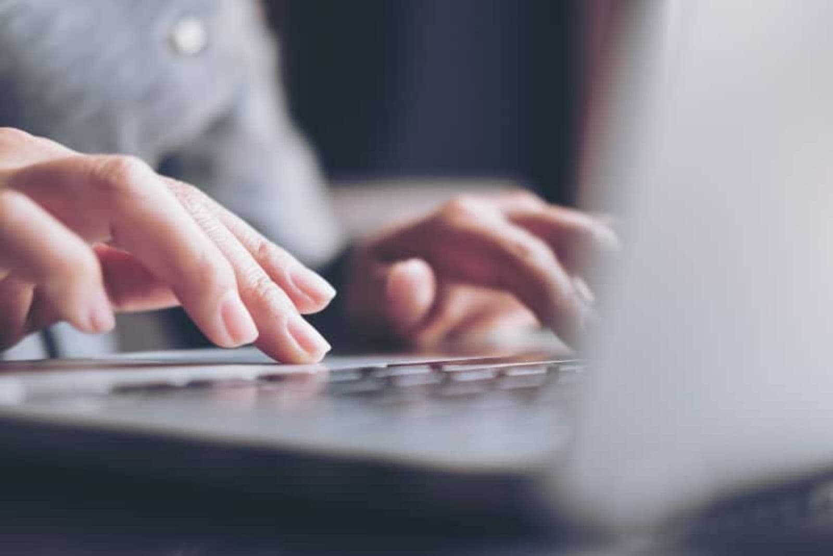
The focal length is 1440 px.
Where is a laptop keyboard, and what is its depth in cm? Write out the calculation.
Location: (395, 379)
Edges: (115, 389), (581, 372)
Span in pixels = sqrt((581 - 115)^2 + (389 - 372)^2) = 466 px
Actual span: about 17.3 cm
Depth = focal length * actual span / span in pixels = 1440 * 17.3 / 466 = 53.5 cm
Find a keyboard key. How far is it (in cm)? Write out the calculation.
Location: (520, 381)
Edges: (495, 383), (545, 379)
Span in pixels = sqrt((545 - 495)^2 + (383 - 379)^2) = 50 px
Actual span: about 1.9 cm
Depth = focal length * actual span / span in pixels = 1440 * 1.9 / 50 = 54.7 cm
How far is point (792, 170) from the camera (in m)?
0.41
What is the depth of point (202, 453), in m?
0.42
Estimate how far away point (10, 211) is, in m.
0.53
